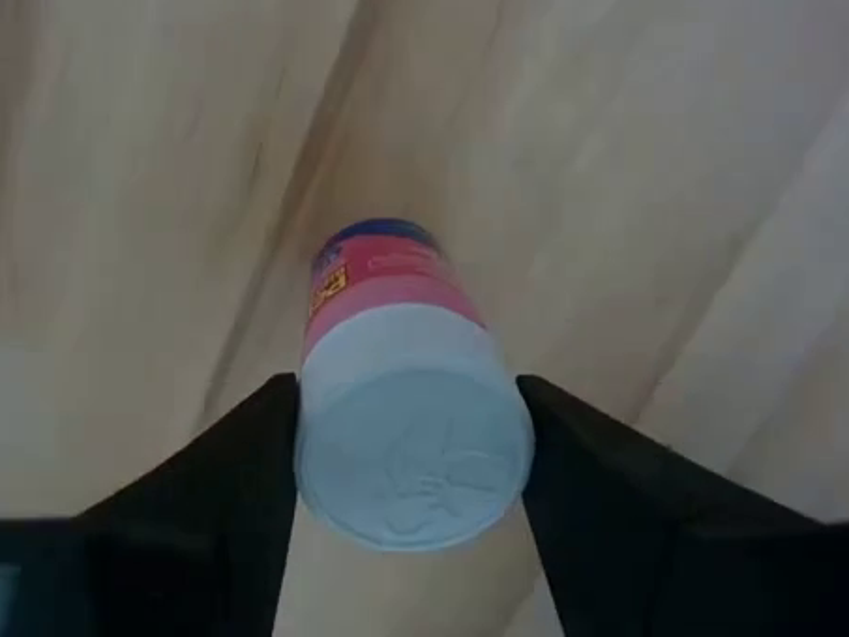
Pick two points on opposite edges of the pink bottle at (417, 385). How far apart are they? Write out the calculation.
True size ≈ 3.3 cm
Endpoints: (298, 381), (517, 390)
Size in pixels = √((517 - 298)² + (390 - 381)²) = 219 px
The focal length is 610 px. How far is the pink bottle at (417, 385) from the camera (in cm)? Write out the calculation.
Distance from the camera = focal length × true size / size in pixels = 610 × 3.3 / 219 = 9.2 cm
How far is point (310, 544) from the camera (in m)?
0.206
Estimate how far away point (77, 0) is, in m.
0.137
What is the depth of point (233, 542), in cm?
6.4
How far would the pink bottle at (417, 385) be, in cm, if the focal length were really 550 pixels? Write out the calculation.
Distance from the camera = focal length × true size / size in pixels = 550 × 3.3 / 219 = 8.3 cm
